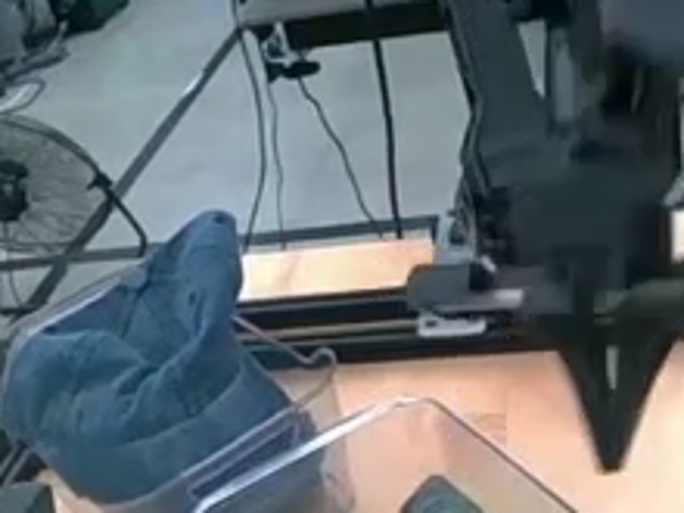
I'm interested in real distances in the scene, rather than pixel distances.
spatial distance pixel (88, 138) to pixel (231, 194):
0.95 m
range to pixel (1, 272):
3.08 m
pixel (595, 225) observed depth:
0.42 m
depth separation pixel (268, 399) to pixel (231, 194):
2.60 m
